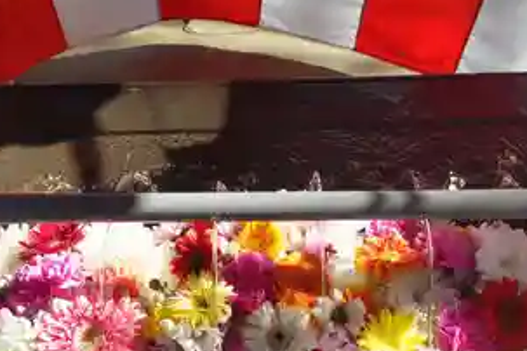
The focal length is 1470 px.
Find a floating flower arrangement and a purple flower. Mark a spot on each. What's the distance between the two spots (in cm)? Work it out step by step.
Floating flower arrangement: pixel (256, 320), depth ≈ 168.9 cm
Purple flower: pixel (44, 282), depth ≈ 170.0 cm
Offset in the image plane ≈ 24.9 cm
Depth offset = 170.0 - 168.9 = 1.1 cm
Straight-line distance = √(offset in the image plane² + depth offset²) = √(24.9² + 1.1²) = 24.9 cm
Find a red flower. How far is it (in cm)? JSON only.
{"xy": [512, 317], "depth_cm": 170.7}
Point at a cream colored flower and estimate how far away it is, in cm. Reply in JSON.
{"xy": [279, 337], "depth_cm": 167.9}
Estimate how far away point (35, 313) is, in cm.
168.6
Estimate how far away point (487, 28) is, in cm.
205.3
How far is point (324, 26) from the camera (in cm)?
209.5
